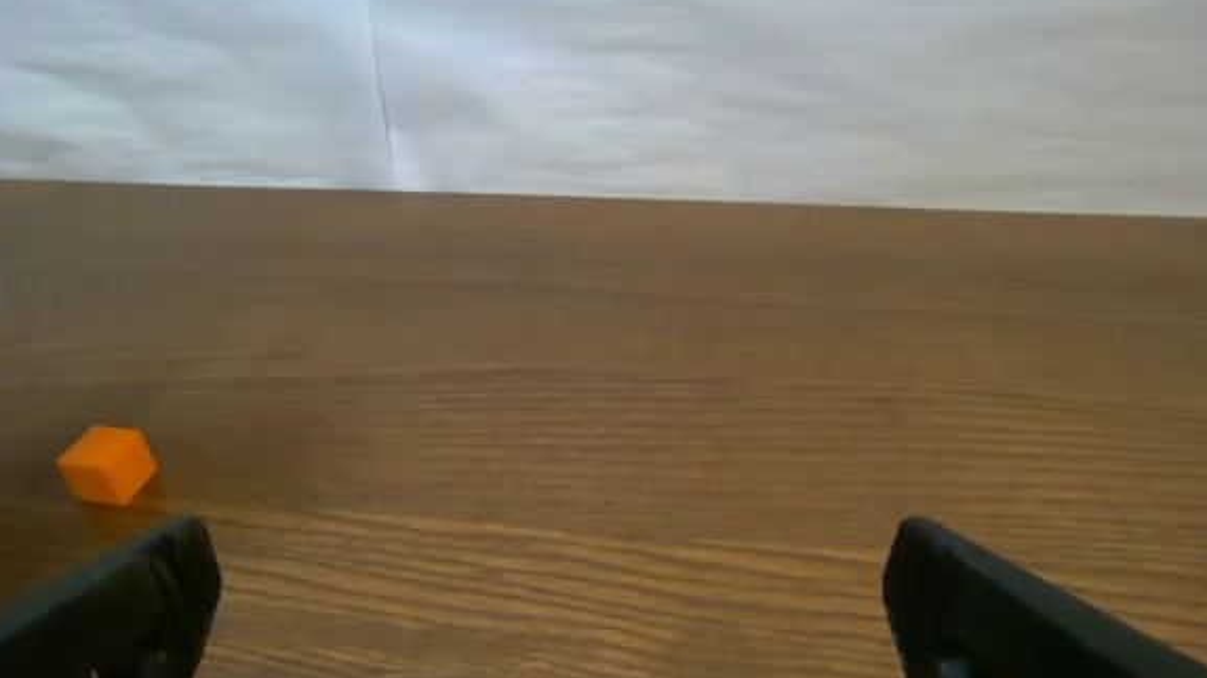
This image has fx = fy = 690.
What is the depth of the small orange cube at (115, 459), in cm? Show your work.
Actual span ~ 4.2 cm
Edges: (75, 496), (142, 435)
Span in pixels = sqrt((142 - 75)**2 + (496 - 435)**2) = 91 px
Distance from the camera = focal length * actual span / span in pixels = 690 * 4.2 / 91 = 31.8 cm
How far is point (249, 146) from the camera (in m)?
0.641
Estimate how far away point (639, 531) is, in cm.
31.7
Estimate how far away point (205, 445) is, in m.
0.369
